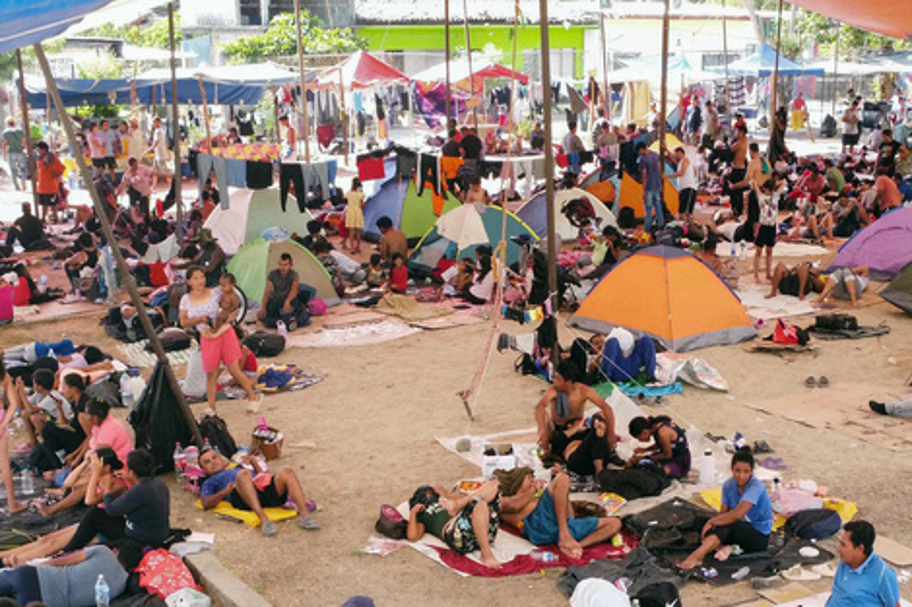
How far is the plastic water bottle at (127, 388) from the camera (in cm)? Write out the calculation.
Endpoints: (126, 372), (130, 407)
True span ≈ 31.8 cm
Apparent span = √((130 − 126)² + (407 − 372)²) = 35 px
Focal length ≈ 1100 px
Distance = focal length × true span / apparent span = 1100 × 31.8 / 35 = 999.4 cm
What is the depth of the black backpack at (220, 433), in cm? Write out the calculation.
Endpoints: (206, 414), (229, 459)
True span ≈ 39.9 cm
Apparent span = √((229 − 206)² + (459 − 414)²) = 51 px
Distance = focal length × true span / apparent span = 1100 × 39.9 / 51 = 860.6 cm
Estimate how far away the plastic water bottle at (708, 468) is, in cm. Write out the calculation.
Endpoints: (707, 449), (707, 484)
True span ≈ 25.9 cm
Apparent span = 484 − 449 = 35 px
Distance = focal length × true span / apparent span = 1100 × 25.9 / 35 = 814.0 cm
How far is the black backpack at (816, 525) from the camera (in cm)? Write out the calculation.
Endpoints: (783, 527), (842, 522)
True span ≈ 38.1 cm
Apparent span = √((842 − 783)² + (527 − 522)²) = 59 px
Distance = focal length × true span / apparent span = 1100 × 38.1 / 59 = 710.3 cm
